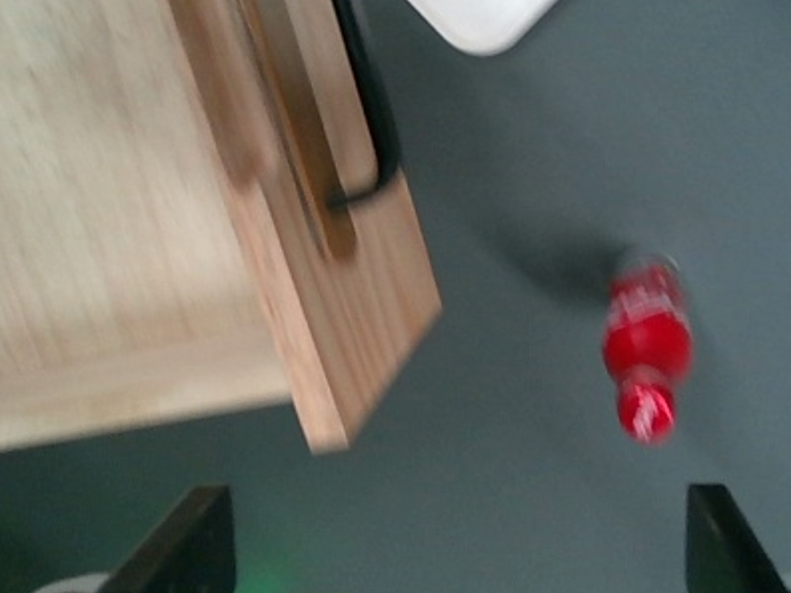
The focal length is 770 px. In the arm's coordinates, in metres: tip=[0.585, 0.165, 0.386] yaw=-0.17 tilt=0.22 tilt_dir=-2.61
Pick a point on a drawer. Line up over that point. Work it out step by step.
Drawer: pixel (116, 132)
Spot straight below the gripper: (584, 158)
Gap right in the image ≈ -0.203 m
Gap up in the image ≈ 0.047 m
Image right, in the arm's axes = (cos(yaw), sin(yaw)) = (cos(-0.17), sin(-0.17)) = (0.986, -0.169)
Image up, in the arm's axes = (-sin(yaw), cos(yaw)) = (0.169, 0.986)
Move = gap right × image right + gap up × image up = -0.203 × (0.986, -0.169) + 0.047 × (0.169, 0.986) = (-0.192, 0.081) m
Target = tip + move = (0.585, 0.165) + (-0.192, 0.081) = (0.393, 0.246) m
Distance to move = √((-0.192)² + 0.081²) = 0.208 m
Lined up before moving (within 0.02 m)? 0.208 ≥ 0.02, so no
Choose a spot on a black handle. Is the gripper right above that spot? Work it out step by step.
Black handle: pixel (378, 114)
Spot straight below the gripper: (584, 158)
Gap right in the image ≈ -0.055 m
Gap up in the image ≈ 0.063 m
Image right, in the arm's axes = (cos(yaw), sin(yaw)) = (cos(-0.17), sin(-0.17)) = (0.986, -0.169)
Image up, in the arm's axes = (-sin(yaw), cos(yaw)) = (0.169, 0.986)
Move = gap right × image right + gap up × image up = -0.055 × (0.986, -0.169) + 0.063 × (0.169, 0.986) = (-0.044, 0.071) m
Target = tip + move = (0.585, 0.165) + (-0.044, 0.071) = (0.541, 0.236) m
Distance to move = √((-0.044)² + 0.071²) = 0.084 m
Lined up (within 0.02 m)? 0.084 ≥ 0.02, so no
